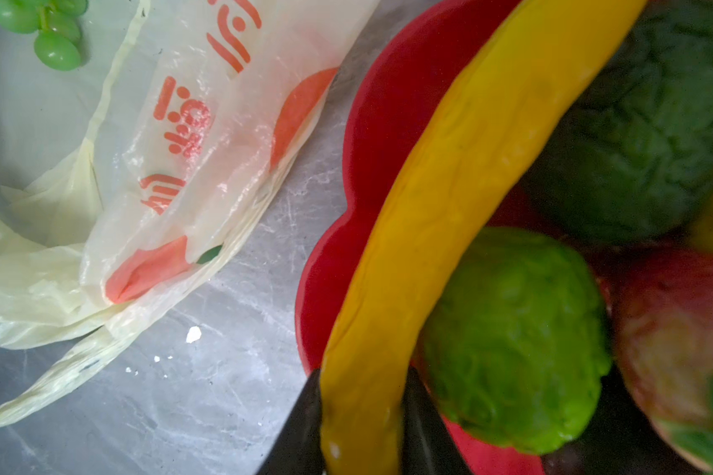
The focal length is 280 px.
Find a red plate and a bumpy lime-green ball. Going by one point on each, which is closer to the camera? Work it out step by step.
Red plate: at (412, 75), depth ≈ 10.1 cm
Bumpy lime-green ball: at (512, 342), depth ≈ 7.8 cm
Depths: 7.8 < 10.1
Answer: bumpy lime-green ball
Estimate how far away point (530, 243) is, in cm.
9.4
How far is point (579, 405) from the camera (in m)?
0.081
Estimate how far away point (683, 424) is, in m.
0.071
